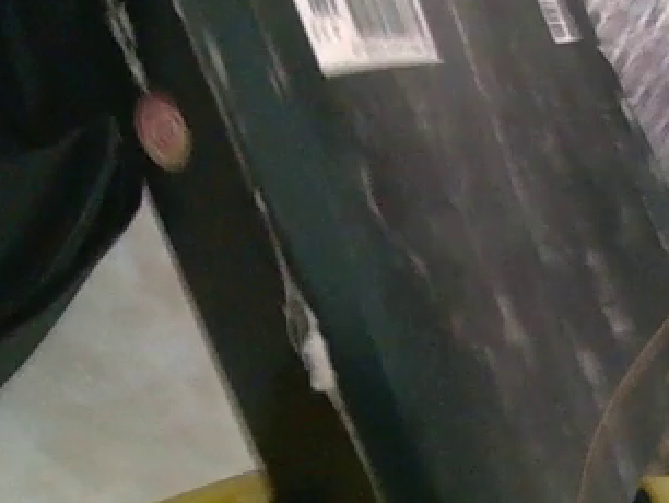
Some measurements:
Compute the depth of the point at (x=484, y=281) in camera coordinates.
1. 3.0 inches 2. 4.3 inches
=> 2
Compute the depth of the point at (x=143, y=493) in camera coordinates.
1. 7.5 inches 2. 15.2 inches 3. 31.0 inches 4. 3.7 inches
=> 2
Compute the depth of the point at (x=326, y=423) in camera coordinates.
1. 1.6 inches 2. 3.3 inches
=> 2
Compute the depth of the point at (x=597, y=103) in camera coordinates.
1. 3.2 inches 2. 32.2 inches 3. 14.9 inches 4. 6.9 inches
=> 4
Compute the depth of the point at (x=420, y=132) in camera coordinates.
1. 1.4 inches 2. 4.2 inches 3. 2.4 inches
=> 2
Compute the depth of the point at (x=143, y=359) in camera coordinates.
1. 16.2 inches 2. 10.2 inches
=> 1
